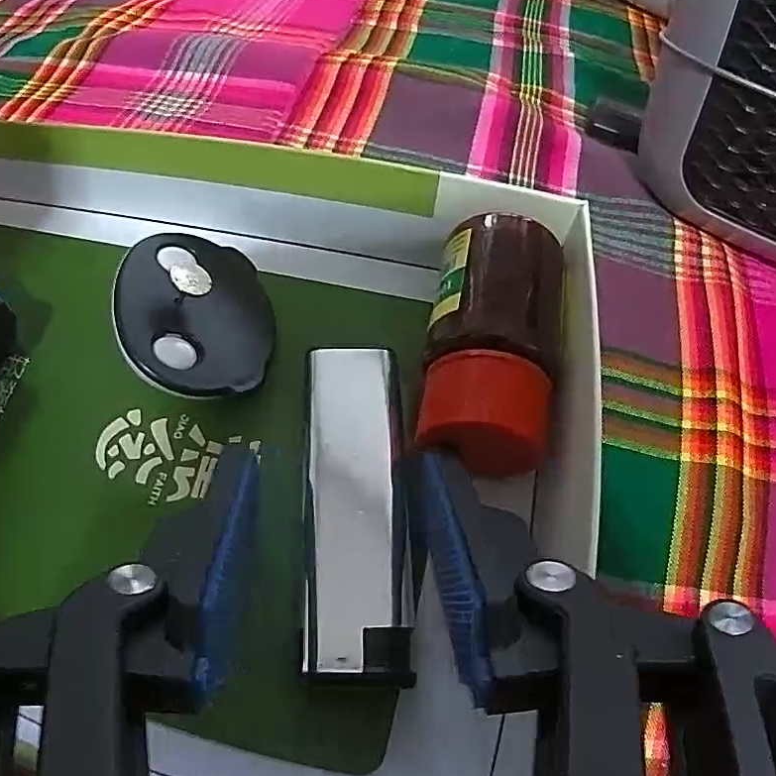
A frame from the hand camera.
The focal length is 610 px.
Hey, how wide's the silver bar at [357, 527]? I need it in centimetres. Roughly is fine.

2 cm.

